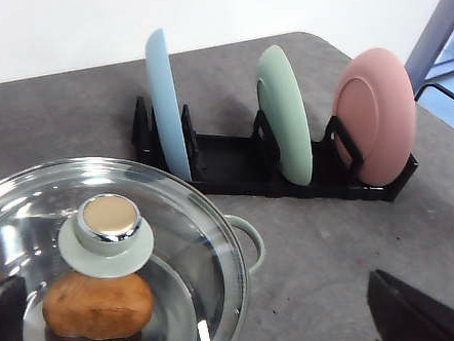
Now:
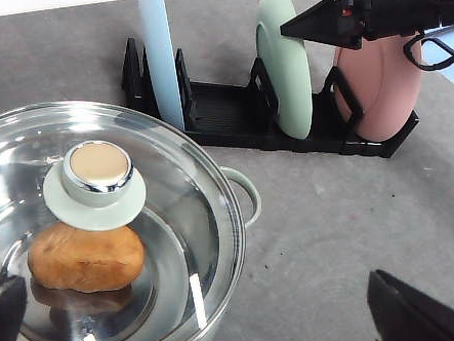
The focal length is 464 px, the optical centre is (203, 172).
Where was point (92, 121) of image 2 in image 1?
[104, 175]
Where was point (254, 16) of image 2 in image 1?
[255, 73]
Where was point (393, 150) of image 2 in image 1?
[395, 194]
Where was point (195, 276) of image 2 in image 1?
[203, 322]
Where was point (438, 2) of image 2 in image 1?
moved
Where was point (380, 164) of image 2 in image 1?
[383, 208]
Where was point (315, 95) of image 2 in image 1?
[316, 143]
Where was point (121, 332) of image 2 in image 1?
out of view
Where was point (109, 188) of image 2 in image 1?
[119, 238]
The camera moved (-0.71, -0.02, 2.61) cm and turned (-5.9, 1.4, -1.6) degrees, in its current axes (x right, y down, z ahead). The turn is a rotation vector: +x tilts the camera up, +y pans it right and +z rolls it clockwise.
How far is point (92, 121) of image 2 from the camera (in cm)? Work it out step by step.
Same point in image 1: (104, 175)
Lens distortion: small
With the camera's turn undone = (104, 175) rotated by (5.9, -1.4, 1.6) degrees = (92, 124)
Shift in y = 124 − 121 = 3 px, too small to triangulate
Estimated depth ≈ 42.7 cm
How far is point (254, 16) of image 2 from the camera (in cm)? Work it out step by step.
Same point in image 1: (255, 73)
Lens distortion: small
With the camera's turn undone = (255, 73) rotated by (5.9, -1.4, 1.6) degrees = (248, 23)
Shift in y = 23 − 16 = 7 px, too small to triangulate
Estimated depth ≈ 90.6 cm
